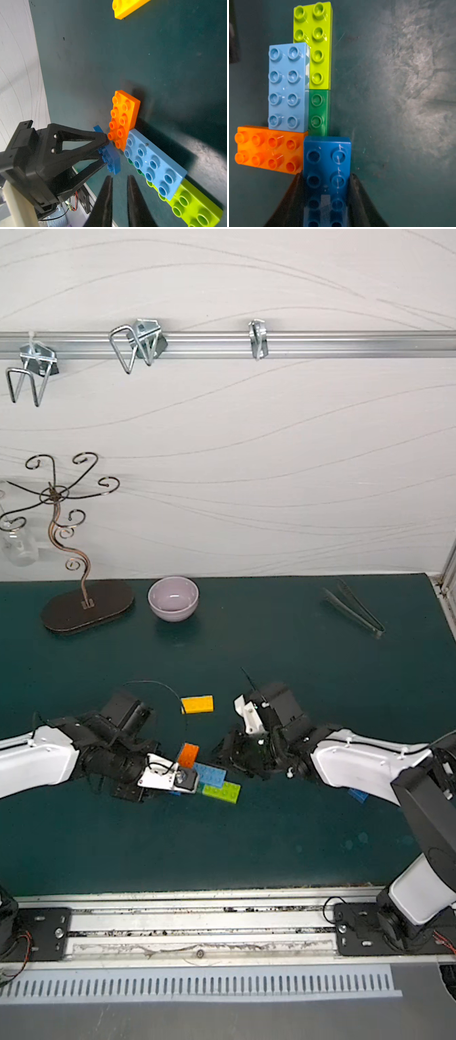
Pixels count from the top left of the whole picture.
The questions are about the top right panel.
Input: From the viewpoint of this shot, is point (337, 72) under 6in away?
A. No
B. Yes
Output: B.
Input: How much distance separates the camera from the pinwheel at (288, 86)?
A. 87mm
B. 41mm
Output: A.
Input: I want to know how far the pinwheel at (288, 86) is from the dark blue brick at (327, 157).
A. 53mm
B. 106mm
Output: A.
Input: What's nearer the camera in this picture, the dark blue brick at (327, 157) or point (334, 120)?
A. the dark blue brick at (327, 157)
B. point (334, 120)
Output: A.
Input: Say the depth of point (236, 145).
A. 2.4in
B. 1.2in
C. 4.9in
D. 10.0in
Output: C.
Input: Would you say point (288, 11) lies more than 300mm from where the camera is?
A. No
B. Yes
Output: A.
